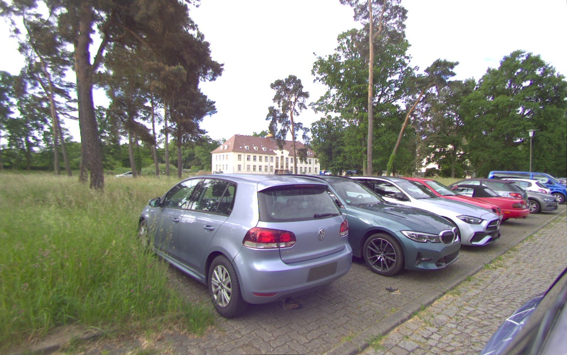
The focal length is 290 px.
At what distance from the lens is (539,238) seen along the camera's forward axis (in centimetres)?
757

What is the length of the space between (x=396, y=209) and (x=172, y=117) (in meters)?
6.20

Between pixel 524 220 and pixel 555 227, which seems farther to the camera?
pixel 524 220

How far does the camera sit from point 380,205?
17.9ft

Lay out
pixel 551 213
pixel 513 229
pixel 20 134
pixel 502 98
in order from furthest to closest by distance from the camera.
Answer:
pixel 20 134, pixel 502 98, pixel 551 213, pixel 513 229

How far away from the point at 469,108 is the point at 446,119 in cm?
451

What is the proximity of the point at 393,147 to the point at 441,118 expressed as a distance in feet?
28.4

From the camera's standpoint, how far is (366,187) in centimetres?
642

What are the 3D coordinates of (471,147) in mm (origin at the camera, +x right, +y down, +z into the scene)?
(35890, -4772, 54811)

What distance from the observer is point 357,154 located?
5237 cm

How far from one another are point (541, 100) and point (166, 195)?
7167cm

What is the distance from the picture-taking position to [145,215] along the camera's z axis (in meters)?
4.97

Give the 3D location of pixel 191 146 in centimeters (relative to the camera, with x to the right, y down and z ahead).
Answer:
(-1538, -454, 5086)

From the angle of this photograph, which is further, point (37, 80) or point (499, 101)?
point (499, 101)

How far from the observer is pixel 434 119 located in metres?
45.6

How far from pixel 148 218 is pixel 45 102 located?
52583 millimetres

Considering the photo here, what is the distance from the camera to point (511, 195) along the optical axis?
9.93 meters

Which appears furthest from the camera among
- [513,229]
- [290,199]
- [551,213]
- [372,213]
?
[551,213]

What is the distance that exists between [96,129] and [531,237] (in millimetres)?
14122

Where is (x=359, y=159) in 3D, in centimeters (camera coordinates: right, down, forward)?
(1503, -270, 5524)

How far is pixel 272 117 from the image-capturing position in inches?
2387

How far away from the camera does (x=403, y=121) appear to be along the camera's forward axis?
59.4m

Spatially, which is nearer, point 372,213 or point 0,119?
point 372,213
